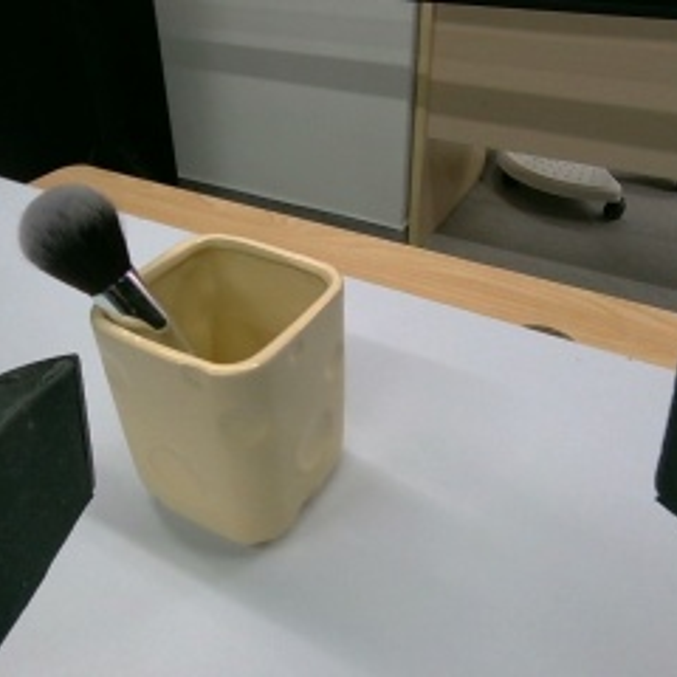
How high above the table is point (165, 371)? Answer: 10.1 cm
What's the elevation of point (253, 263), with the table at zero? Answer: 10.0 cm
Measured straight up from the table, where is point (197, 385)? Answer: 10.0 cm
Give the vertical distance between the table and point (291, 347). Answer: 10.4 cm
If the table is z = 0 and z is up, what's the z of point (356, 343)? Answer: 0.0 cm
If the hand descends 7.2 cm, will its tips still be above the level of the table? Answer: yes
